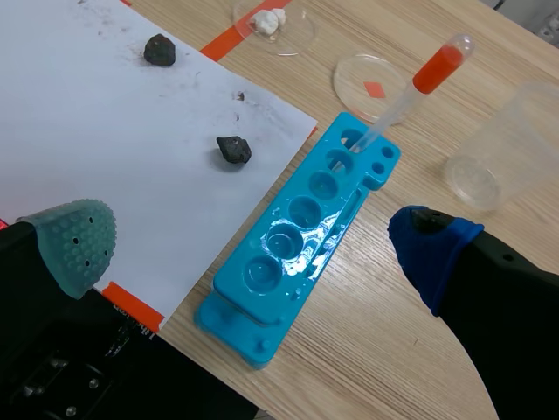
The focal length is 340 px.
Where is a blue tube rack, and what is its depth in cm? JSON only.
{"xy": [265, 283], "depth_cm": 17.3}
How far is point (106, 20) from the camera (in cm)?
31.1
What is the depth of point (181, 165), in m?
0.267
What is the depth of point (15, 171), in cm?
23.5
